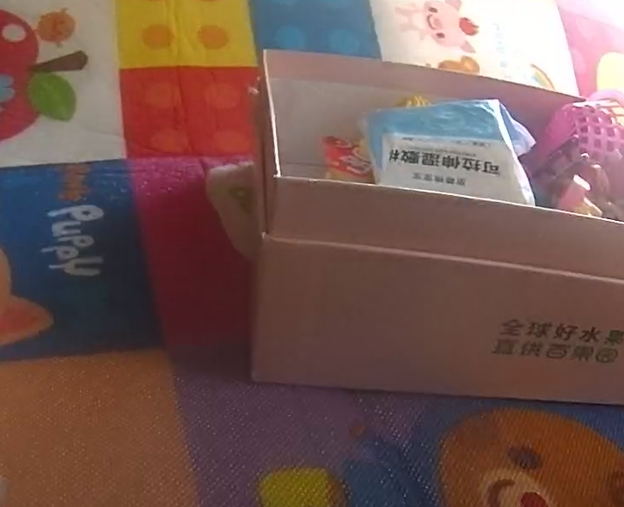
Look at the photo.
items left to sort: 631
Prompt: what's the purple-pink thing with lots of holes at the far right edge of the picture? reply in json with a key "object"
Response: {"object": "purple-pink plastic basket-like item"}

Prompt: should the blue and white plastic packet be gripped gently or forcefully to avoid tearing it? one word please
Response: gently

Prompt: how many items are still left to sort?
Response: there are 631 items left to sort.

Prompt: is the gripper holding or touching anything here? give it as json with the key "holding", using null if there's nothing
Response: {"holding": null}

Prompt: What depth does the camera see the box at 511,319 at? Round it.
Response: Approx. 20 cm.

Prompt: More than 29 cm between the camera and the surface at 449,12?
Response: Yes.

